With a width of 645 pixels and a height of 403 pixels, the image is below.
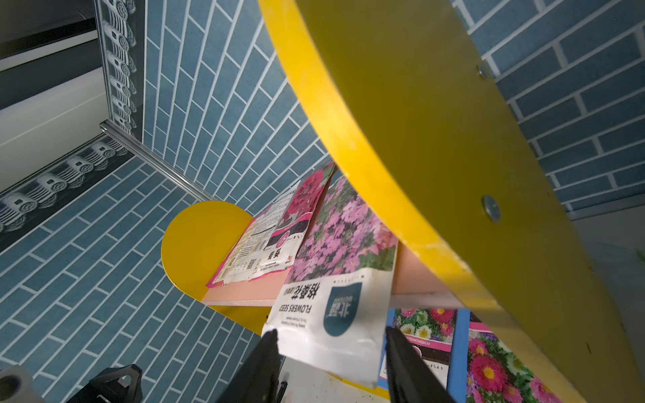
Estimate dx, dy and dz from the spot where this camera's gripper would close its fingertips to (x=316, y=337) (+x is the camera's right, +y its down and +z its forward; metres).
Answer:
(-0.005, 0.008, 0.015)

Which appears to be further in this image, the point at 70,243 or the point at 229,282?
the point at 70,243

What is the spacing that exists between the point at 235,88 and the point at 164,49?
0.568ft

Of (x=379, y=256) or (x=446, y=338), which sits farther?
(x=446, y=338)

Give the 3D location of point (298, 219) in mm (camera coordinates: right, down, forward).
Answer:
(-31, 11, 263)

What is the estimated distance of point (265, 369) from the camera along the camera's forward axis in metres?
0.08

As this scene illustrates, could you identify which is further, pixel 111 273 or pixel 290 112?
pixel 111 273

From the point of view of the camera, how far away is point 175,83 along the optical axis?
0.56m

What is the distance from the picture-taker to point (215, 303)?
0.36 metres

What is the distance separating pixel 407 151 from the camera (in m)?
0.07

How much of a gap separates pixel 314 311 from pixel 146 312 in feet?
2.71

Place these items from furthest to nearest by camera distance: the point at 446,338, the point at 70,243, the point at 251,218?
the point at 70,243 > the point at 251,218 > the point at 446,338

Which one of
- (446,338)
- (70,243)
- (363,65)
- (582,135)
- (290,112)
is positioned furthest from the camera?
(70,243)

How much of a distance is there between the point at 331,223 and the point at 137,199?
2.860 ft

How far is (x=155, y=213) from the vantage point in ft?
2.57

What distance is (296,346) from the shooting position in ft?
0.39

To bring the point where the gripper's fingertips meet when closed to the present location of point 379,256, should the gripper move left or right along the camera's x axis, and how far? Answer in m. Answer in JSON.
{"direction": "right", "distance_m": 0.025}

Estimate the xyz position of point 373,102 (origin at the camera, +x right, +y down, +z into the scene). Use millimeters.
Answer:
(13, -27, 62)

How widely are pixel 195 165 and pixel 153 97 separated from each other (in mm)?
224

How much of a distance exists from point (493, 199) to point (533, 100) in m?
0.37

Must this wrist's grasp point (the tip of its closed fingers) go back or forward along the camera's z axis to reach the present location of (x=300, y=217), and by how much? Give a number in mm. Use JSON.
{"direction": "forward", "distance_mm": 167}

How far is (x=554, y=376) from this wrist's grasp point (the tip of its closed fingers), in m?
0.10

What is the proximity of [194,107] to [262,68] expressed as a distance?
25.9 cm

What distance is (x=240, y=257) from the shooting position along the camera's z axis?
0.38 meters

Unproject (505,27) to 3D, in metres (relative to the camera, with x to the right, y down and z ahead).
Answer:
(0.240, -0.227, 0.303)

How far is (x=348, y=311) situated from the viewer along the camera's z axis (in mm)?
103

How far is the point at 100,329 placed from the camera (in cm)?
62.5
